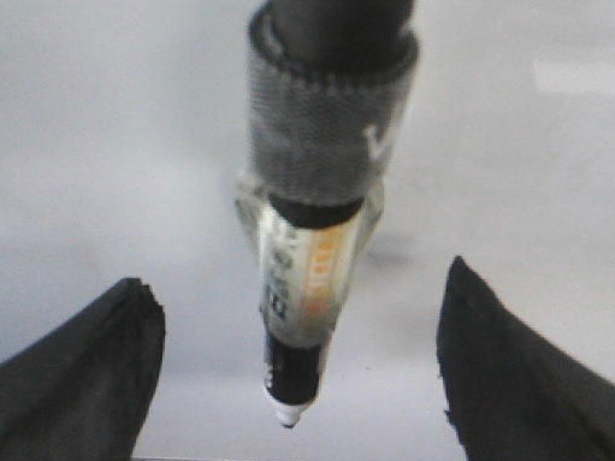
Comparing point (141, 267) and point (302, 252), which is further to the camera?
point (141, 267)

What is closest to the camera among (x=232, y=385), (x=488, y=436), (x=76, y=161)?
(x=488, y=436)

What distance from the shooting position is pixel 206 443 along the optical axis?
265 mm

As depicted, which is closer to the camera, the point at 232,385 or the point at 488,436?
the point at 488,436

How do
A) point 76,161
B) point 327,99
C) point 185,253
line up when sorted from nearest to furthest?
point 327,99 → point 76,161 → point 185,253

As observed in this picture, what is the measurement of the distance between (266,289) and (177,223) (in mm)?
53

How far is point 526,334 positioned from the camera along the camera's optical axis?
8.6 centimetres

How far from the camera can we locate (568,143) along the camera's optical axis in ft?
0.39

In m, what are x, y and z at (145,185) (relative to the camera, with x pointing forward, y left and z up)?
(0.127, 0.035, 0.010)

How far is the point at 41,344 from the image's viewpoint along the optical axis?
9.3 centimetres

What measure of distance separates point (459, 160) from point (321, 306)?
0.166ft

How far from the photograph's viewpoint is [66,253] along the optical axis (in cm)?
14.7

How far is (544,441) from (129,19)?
3.34 inches

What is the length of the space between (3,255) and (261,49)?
0.11m

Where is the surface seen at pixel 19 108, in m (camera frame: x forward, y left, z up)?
(0.109, 0.054, 0.023)

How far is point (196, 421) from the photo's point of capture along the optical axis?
24.2cm

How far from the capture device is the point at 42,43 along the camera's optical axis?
0.10 metres

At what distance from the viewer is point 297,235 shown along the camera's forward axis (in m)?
0.08

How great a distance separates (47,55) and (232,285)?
0.259 feet

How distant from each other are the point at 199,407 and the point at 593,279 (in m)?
0.15

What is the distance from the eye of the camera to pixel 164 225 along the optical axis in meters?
0.14

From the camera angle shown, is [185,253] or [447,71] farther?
[185,253]

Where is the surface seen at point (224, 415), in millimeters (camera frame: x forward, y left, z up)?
(236, 32, -72)
